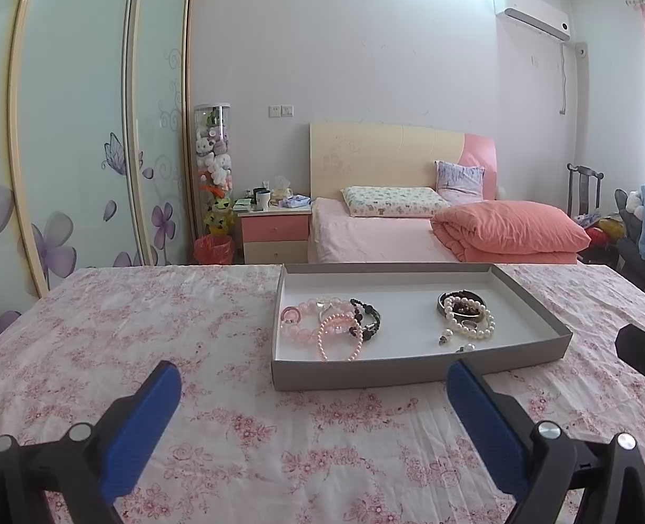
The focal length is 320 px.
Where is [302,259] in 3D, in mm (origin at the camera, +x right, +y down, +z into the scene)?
(-130, -16, 2135)

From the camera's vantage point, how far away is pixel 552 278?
0.495 meters

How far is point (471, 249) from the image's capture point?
4.229ft

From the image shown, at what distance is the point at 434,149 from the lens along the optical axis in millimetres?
2220

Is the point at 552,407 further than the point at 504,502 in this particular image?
Yes

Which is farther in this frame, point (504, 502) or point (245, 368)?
point (245, 368)

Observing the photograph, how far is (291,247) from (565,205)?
270.5 cm

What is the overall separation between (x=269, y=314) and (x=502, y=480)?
1.137ft

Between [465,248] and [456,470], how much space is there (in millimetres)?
1305

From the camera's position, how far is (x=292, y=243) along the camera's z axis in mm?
2090

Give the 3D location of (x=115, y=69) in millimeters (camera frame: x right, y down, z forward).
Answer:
(-930, -892, 1049)

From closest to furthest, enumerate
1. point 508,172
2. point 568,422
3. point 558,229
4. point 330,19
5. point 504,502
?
1. point 504,502
2. point 568,422
3. point 558,229
4. point 330,19
5. point 508,172

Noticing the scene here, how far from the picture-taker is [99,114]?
3.306ft

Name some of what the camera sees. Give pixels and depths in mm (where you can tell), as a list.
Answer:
- grey shallow tray (416, 379): 269 mm
- white pearl bracelet (472, 325)
- pink floral cloth (264, 456): 202 mm
- black bead bracelet (365, 319)
- bed (421, 231): 1699 mm
- nightstand (271, 234): 2060 mm

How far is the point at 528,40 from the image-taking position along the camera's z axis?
1.943 m

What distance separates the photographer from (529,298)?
1.197ft

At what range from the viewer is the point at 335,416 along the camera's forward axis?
0.790 ft

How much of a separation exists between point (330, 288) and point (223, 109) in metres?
1.953
